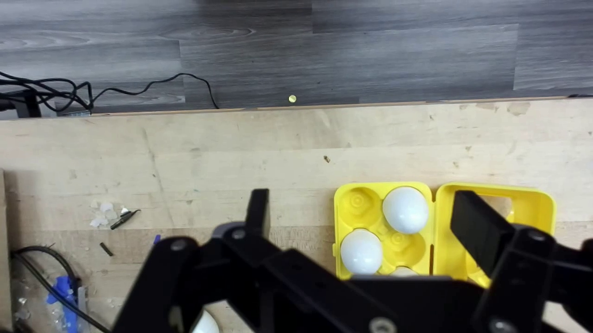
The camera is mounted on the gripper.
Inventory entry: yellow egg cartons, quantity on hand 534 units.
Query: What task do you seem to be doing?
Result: You seem to be moving white eggs into or out of a yellow carton.
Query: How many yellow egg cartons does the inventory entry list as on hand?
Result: The entry lists 534 units on hand.
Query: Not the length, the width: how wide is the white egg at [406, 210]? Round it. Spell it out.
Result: Four centimetres
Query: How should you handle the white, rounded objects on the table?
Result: Gently, with a light grip.
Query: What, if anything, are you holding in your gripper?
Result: Your gripper looks open and doesn't appear to be holding anything.
